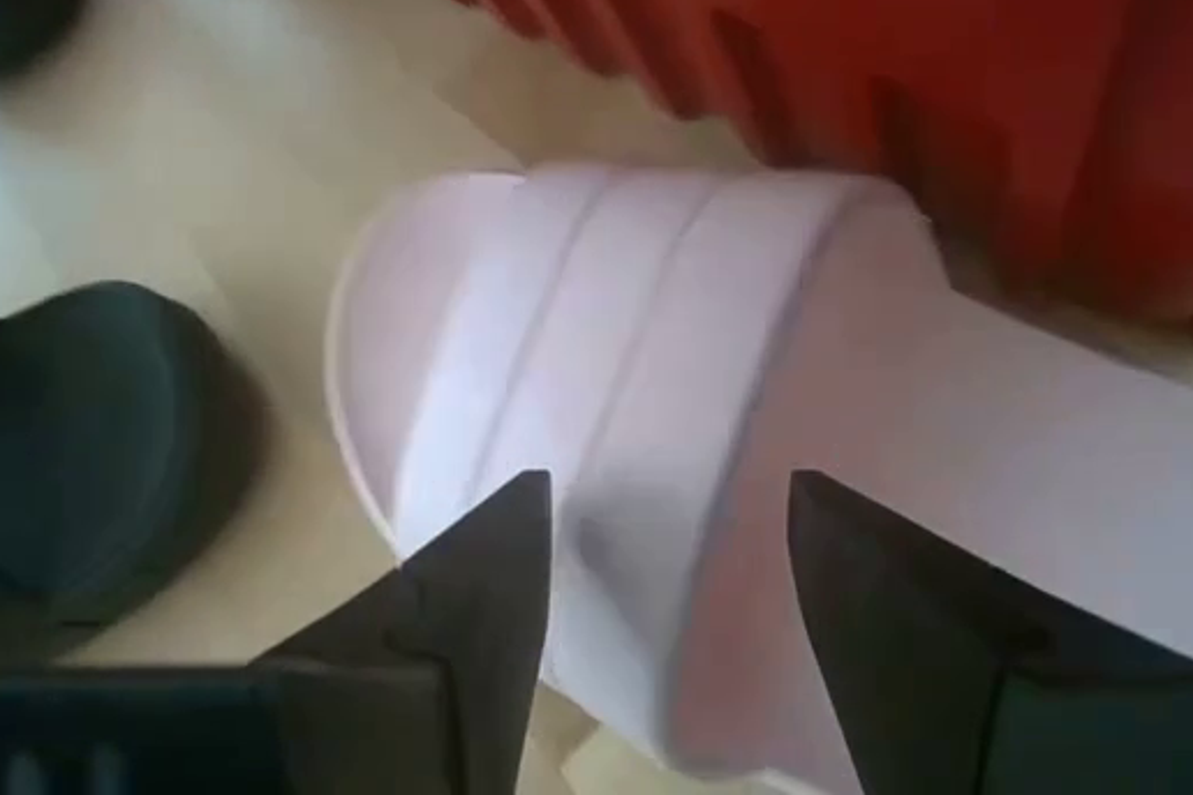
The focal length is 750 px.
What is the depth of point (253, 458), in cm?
21.3
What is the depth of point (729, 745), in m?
0.11
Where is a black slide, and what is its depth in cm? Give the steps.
Position in the image: (70, 417)
Edges: (69, 294), (69, 645)
Size in the image = 645 - 294 = 351 px
Real size ~ 9.9 cm
Distance = focal length * real size / size in the image = 750 * 9.9 / 351 = 21.2 cm
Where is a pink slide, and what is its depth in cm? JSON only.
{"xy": [671, 333], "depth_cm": 11.4}
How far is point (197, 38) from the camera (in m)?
0.29
